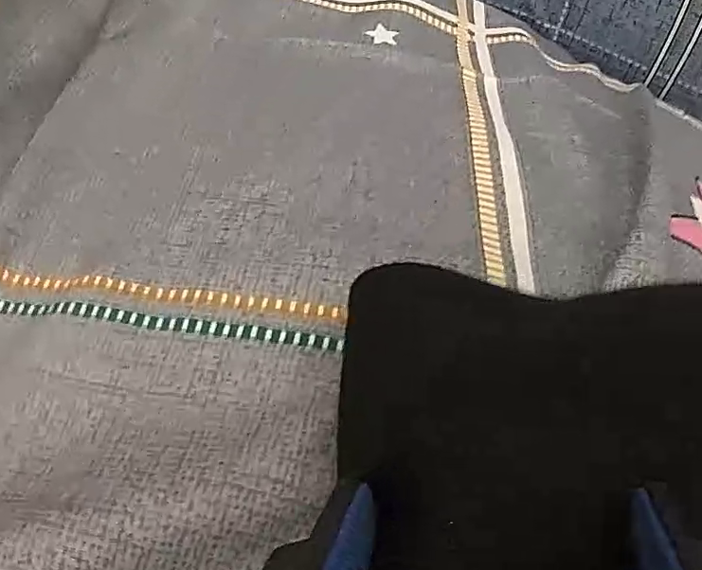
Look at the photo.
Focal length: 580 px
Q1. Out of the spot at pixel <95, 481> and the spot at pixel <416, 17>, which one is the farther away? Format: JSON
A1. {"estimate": "spot at pixel <416, 17>"}

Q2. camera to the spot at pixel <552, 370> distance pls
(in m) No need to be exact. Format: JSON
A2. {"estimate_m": 0.14}

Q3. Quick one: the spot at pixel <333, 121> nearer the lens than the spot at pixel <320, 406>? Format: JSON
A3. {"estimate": false}

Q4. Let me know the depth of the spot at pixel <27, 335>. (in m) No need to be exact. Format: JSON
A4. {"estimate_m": 0.14}

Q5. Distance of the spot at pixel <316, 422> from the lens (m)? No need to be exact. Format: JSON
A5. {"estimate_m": 0.14}

